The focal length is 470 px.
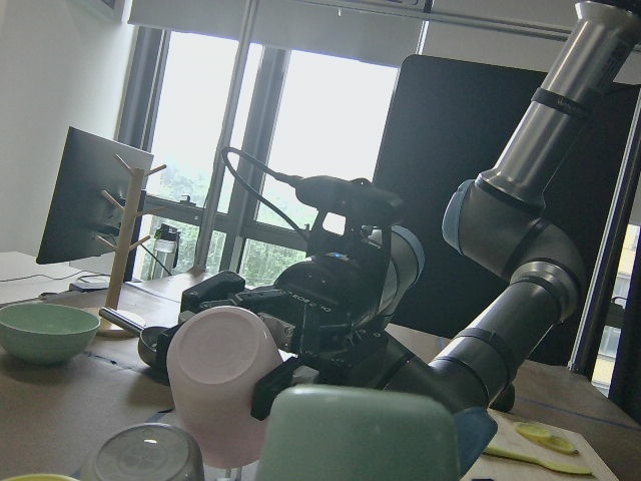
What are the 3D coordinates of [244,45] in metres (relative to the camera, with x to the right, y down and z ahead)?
(-0.244, -0.635, 1.496)

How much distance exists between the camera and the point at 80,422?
1.723ft

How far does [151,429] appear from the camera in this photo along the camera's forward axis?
26.3cm

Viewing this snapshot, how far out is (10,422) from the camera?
495 mm

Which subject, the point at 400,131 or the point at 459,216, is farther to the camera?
the point at 400,131

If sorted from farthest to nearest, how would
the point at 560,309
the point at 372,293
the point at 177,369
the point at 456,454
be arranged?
1. the point at 560,309
2. the point at 372,293
3. the point at 177,369
4. the point at 456,454

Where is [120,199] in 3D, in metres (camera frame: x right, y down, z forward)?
(-0.570, -0.123, 1.325)

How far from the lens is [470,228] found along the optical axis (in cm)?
68.1

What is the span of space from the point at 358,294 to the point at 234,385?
11.7 centimetres

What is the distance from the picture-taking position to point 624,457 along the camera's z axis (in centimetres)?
77.9

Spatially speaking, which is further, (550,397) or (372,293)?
(550,397)

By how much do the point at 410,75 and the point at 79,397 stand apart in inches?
83.86

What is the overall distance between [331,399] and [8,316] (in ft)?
2.212

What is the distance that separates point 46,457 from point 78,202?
801 mm

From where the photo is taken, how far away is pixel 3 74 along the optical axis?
87.70 inches

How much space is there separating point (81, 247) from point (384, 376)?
103.2 centimetres

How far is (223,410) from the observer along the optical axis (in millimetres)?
262

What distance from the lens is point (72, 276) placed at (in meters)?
1.474

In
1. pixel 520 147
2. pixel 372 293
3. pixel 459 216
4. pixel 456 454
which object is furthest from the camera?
pixel 459 216

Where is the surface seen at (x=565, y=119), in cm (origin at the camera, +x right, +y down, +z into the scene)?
(32.3, -16.3, 61.4)

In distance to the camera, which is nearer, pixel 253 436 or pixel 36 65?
pixel 253 436

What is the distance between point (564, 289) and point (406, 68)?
1978 millimetres

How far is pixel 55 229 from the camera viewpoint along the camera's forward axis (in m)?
1.059
